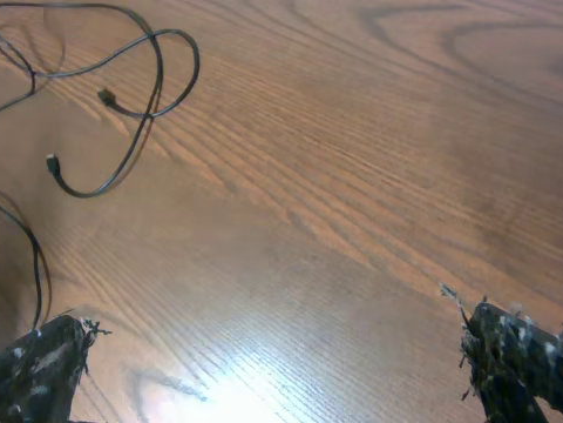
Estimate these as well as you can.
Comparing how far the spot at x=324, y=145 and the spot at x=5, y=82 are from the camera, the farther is the spot at x=5, y=82.
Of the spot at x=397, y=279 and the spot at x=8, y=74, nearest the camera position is the spot at x=397, y=279.
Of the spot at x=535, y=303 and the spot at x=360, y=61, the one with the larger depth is the spot at x=360, y=61.
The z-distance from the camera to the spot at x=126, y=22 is 0.54 metres.
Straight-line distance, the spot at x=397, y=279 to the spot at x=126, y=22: 0.51 metres.
